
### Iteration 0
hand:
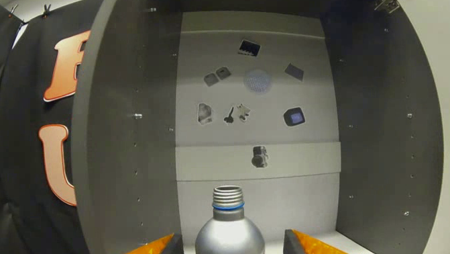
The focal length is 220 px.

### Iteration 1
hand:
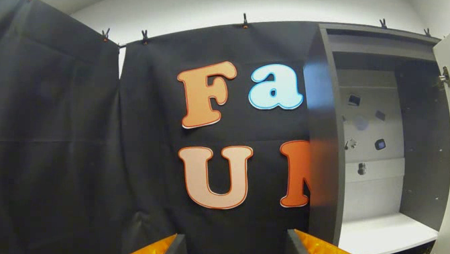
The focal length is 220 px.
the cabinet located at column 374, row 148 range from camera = 0.63m
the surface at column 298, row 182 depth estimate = 0.79m
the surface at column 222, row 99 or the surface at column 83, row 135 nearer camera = the surface at column 83, row 135
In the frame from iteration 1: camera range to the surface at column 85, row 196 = 0.66m
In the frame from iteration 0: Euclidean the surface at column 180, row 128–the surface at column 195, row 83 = 0.11m
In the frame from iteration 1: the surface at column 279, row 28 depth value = 0.93m
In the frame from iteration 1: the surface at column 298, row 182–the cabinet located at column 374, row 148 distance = 0.34m
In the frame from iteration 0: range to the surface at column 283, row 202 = 0.41m
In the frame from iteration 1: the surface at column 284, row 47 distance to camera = 0.91m
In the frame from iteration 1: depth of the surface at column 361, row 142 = 0.64m
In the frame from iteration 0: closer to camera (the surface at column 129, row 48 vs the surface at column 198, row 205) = the surface at column 129, row 48
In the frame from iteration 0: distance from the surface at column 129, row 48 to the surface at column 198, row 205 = 0.35m
